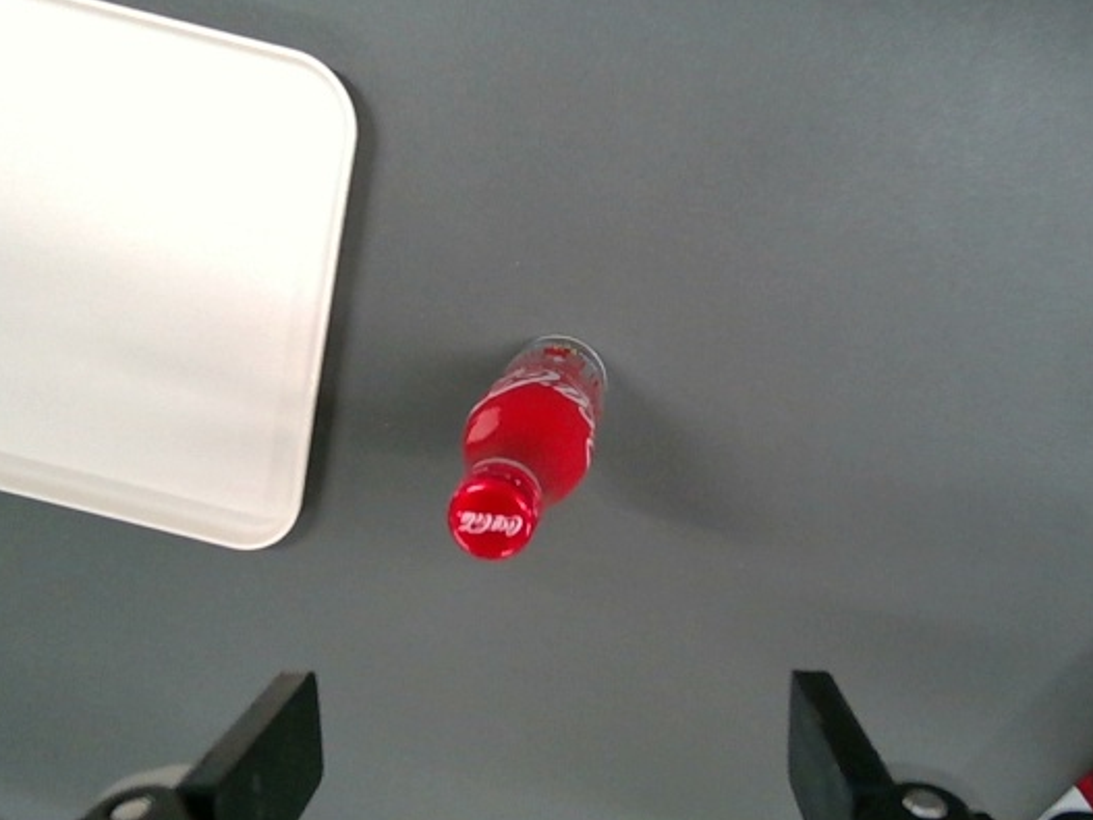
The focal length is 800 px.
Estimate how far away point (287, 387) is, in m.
0.434
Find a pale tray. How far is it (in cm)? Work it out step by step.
Position in the image: (113, 248)
Opposite edges: (71, 507), (145, 14)
Apparent size = sqrt((145 - 71)^2 + (507 - 14)^2) = 499 px
Physical size: about 26.9 cm
Distance = focal length * physical size / apparent size = 800 * 26.9 / 499 = 43.1 cm
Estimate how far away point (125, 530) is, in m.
0.464
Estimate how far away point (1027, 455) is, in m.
0.427
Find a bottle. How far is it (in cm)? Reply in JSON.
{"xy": [529, 443], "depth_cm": 28.6}
